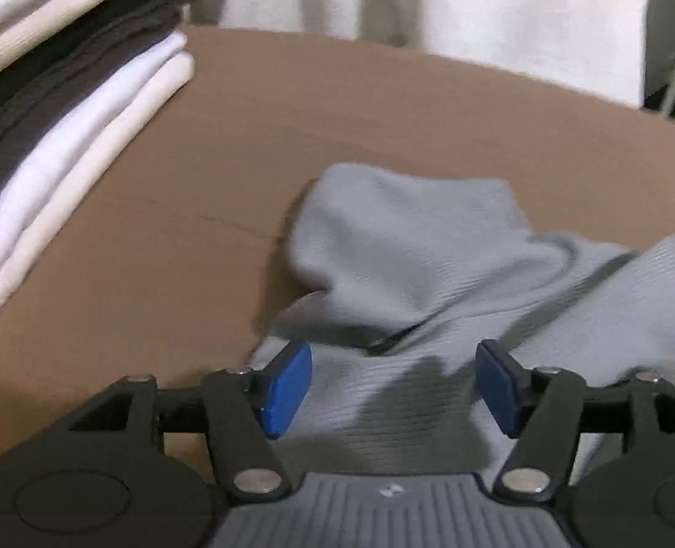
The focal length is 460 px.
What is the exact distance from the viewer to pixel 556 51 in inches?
26.31

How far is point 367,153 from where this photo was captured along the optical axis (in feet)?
1.29

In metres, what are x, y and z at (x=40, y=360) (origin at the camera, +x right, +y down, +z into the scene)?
(-0.175, 0.050, 0.222)

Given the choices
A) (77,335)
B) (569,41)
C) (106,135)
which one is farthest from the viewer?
(569,41)

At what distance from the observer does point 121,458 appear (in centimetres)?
6.6

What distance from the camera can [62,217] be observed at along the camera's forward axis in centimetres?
29.9

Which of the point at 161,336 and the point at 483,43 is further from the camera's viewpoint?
the point at 483,43

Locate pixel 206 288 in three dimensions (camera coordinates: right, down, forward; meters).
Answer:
(-0.082, 0.009, 0.276)

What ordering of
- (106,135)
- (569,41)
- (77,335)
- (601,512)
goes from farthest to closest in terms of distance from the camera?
(569,41) → (106,135) → (77,335) → (601,512)

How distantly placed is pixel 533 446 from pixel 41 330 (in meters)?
0.27

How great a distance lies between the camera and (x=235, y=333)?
0.831 ft

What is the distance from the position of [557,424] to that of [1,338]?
11.59 inches

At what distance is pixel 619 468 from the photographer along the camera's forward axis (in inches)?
2.27

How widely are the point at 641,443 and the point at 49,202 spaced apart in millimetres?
359

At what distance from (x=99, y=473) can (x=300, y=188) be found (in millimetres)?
304

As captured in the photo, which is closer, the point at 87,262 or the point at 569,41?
the point at 87,262

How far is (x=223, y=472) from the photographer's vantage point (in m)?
0.07

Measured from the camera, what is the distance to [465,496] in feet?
0.19

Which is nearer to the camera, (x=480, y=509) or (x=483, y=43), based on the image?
(x=480, y=509)

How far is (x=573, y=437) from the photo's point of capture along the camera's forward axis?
2.79 inches

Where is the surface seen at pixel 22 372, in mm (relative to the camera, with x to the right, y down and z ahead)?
(-184, 57, 213)

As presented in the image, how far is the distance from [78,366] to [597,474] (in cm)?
25.1
